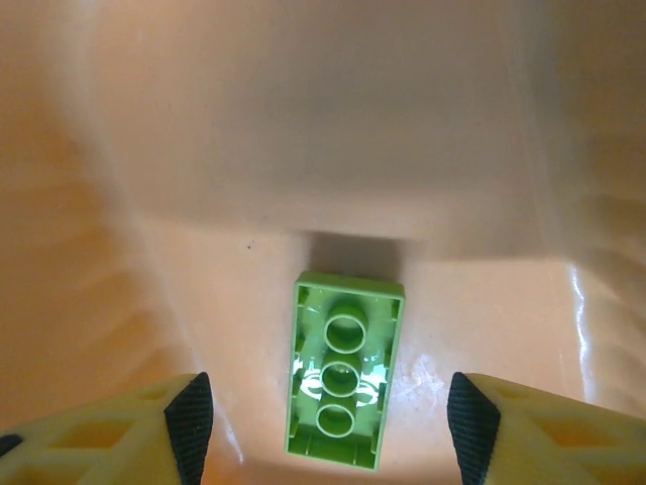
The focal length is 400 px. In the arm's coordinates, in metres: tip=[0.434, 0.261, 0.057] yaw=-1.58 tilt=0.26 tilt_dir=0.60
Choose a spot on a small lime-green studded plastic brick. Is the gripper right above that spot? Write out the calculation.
Small lime-green studded plastic brick: pixel (346, 317)
Spot straight below the gripper: (343, 339)
Gap right in the picture ≈ 0.001 m
Gap up in the picture ≈ 0.007 m
Picture right, in the arm's axes = (cos(yaw), sin(yaw)) = (cos(-1.58), sin(-1.58)) = (-0.009, -1.000)
Picture up, in the arm's axes = (-sin(yaw), cos(yaw)) = (1.000, -0.009)
Move = gap right × picture right + gap up × picture up = 0.001 × (-0.009, -1.000) + 0.007 × (1.000, -0.009) = (0.007, -0.001) m
Goal = tip + move = (0.434, 0.261) + (0.007, -0.001) = (0.441, 0.260) m
Distance to move = √(0.007² + (-0.001)²) = 0.007 m
Lined up (within 0.02 m)? 0.007 < 0.02, so yes
